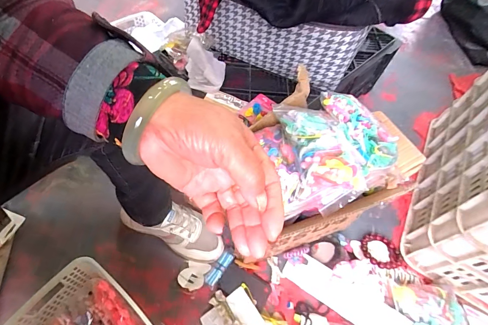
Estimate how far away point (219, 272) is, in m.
0.606
